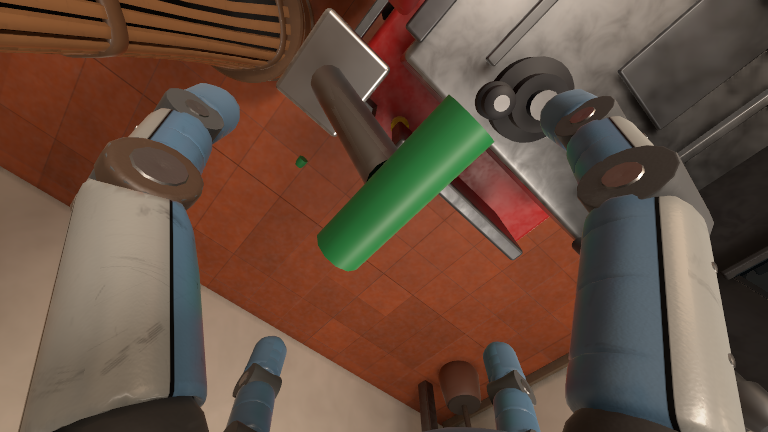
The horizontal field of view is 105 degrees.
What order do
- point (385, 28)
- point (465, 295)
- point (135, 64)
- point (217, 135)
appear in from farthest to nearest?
point (465, 295) > point (135, 64) > point (385, 28) > point (217, 135)

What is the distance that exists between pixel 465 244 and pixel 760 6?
6.087 ft

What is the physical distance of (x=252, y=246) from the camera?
7.754 feet

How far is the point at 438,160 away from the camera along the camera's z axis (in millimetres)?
239

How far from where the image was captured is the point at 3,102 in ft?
6.258

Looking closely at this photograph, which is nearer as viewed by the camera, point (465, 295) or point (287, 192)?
point (287, 192)

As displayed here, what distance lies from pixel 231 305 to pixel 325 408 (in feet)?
3.987

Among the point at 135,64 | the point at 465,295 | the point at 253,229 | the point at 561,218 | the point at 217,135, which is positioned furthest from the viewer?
the point at 465,295

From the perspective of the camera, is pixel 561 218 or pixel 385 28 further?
pixel 385 28

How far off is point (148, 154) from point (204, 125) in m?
0.033

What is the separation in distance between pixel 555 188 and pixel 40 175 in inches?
126.70

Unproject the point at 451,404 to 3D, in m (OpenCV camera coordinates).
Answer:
(0.612, 1.708, 2.690)

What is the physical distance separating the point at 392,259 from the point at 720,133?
193.5cm

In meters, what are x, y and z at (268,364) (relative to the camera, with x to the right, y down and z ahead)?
(-0.071, 0.091, 0.183)

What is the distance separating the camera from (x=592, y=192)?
0.077 metres

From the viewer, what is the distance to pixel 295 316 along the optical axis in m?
2.698

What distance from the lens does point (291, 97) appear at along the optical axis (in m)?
0.461

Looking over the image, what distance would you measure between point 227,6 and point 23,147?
205.7cm

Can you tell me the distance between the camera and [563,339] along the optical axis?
2.746 meters

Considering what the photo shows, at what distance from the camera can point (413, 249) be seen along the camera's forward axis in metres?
2.339

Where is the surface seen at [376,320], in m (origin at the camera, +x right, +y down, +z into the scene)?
(-0.068, 0.949, 2.696)

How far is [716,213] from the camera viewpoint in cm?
68.2

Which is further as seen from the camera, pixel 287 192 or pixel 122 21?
pixel 287 192
